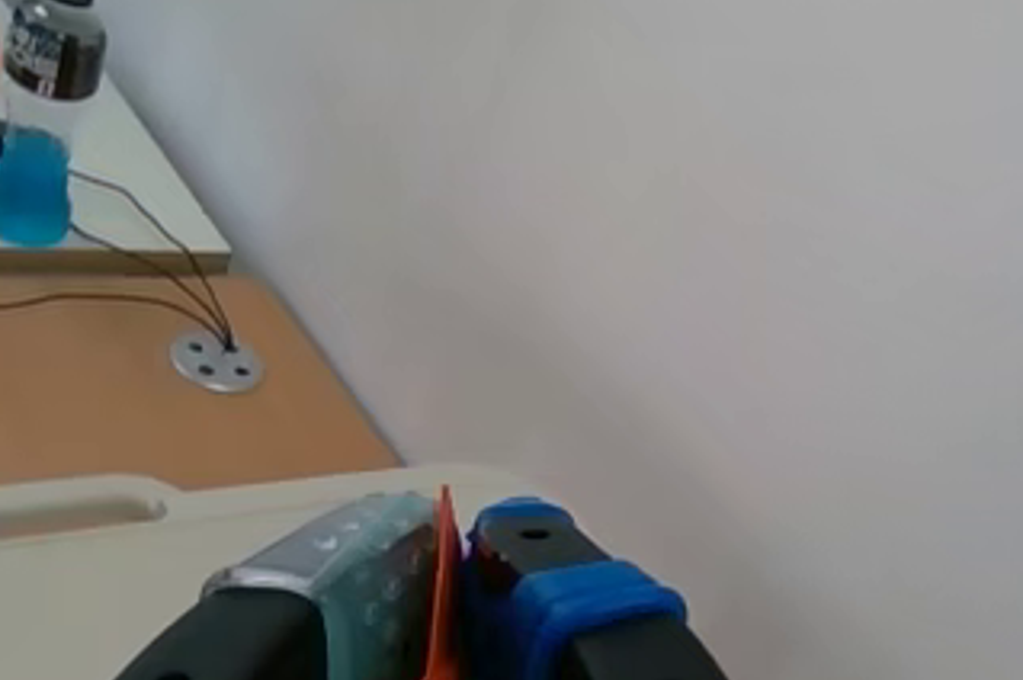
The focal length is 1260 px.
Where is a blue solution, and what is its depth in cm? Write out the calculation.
Location: (24, 210)
Edge pixels: (27, 129), (27, 245)
Apparent size = 245 − 129 = 116 px
Real size ≈ 9.3 cm
Depth = focal length × real size ÷ apparent size = 1260 × 9.3 ÷ 116 = 101.0 cm
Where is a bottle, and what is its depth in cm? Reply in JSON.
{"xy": [59, 33], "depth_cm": 90.9}
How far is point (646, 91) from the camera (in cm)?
78.8
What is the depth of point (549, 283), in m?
0.87
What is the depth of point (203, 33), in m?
1.16
